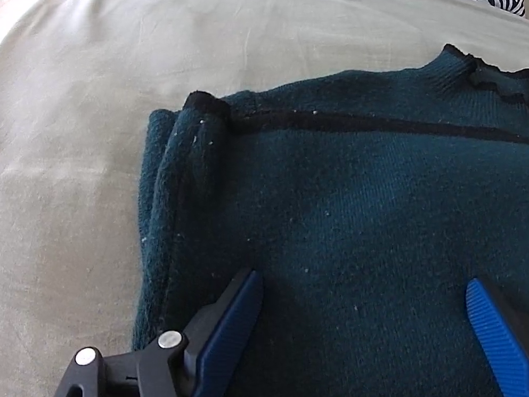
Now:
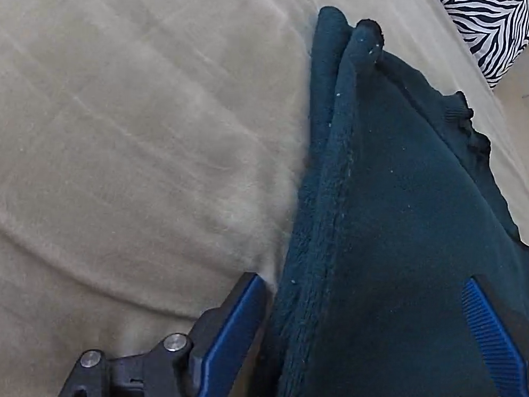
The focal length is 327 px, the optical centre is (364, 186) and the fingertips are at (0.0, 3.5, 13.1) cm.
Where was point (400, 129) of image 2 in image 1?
[315, 186]
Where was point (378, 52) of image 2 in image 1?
[212, 125]
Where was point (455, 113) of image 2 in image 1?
[449, 76]
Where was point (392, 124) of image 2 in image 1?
[296, 190]
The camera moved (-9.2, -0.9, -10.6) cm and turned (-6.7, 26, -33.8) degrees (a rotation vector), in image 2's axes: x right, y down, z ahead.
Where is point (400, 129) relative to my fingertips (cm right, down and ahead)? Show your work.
Same point in image 1: (315, 186)
Lens distortion: small
Corrected for the turn = (315, 186) rotated by (6.7, -26, 33.8) degrees = (171, 64)
Shift in x = 171 - 400 = -229 px
Pixels from centre = 171 - 364 = -193 px
Depth = (focal length · move right - pixels from centre · move ahead) / shift = (327 · (-9.2) - (-193) · (-10.6)) / (-229) = (-3008.4 - 2045.8) / (-229) = -5054.2 / (-229) = 22.1 cm
Right of the camera ≈ 2.5 cm
Down from the camera ≈ -4.0 cm
From the fingertips = (right, down, depth) - fingertips = (2.5, -4.0, 22.1) - (0.0, 3.5, 13.1) = (2.5, -7.5, 9.0) cm
Between the fingers? no
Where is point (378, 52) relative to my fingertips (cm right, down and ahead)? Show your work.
Same point in image 1: (212, 125)
Lens distortion: significant, but it mostly cancels in the depth
Corrected for the turn = (212, 125) rotated by (6.7, -26, 33.8) degrees = (73, -109)
Shift in x = 73 - 378 = -305 px
Pixels from centre = 73 - 364 = -291 px
Depth = (focal length · move right - pixels from centre · move ahead) / shift = (327 · (-9.2) - (-291) · (-10.6)) / (-305) = (-3008.4 - 3084.6) / (-305) = -6093 / (-305) = 20.0 cm
Right of the camera ≈ 0.9 cm
Down from the camera ≈ -8.8 cm
From the fingertips = (right, down, depth) - fingertips = (0.9, -8.8, 20.0) - (0.0, 3.5, 13.1) = (0.9, -12.3, 6.9) cm
Between the fingers? no
